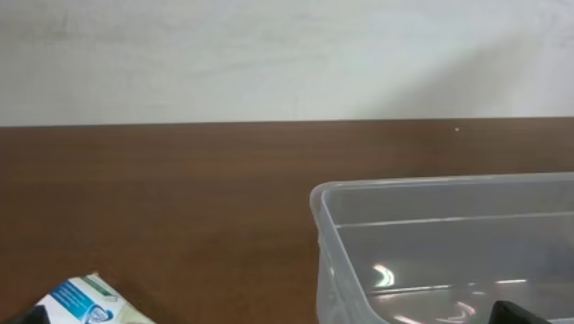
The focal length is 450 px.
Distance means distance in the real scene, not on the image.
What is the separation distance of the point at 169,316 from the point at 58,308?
0.076 m

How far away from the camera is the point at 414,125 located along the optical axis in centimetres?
65.7

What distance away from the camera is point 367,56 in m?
0.618

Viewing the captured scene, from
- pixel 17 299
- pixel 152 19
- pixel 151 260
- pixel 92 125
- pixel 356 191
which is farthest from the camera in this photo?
pixel 92 125

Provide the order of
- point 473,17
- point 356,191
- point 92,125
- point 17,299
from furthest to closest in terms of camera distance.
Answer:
point 473,17, point 92,125, point 17,299, point 356,191

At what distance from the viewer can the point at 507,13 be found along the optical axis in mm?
628

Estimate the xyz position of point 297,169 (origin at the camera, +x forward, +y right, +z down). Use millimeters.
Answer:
(518, 12, 9)

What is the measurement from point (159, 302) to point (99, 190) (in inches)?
6.99

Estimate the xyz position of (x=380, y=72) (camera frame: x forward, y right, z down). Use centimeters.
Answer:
(63.2, 13.0, -12.6)

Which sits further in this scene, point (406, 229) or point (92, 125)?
point (92, 125)

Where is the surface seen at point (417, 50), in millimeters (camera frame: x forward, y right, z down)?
(628, 181, -156)

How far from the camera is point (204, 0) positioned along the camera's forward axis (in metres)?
0.546

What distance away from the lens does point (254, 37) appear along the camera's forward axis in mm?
577

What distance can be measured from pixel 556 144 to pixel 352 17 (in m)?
0.339

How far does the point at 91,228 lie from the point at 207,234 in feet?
0.346

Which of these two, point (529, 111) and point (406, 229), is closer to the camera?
point (406, 229)

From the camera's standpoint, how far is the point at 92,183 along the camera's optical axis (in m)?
0.461

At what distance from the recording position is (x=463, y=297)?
1.149 feet

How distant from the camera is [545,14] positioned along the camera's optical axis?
2.100 feet

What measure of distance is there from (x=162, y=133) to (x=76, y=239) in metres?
0.223

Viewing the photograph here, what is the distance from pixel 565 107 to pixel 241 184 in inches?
22.01

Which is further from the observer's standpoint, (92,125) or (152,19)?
(92,125)

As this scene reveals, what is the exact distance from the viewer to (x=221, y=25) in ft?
1.846
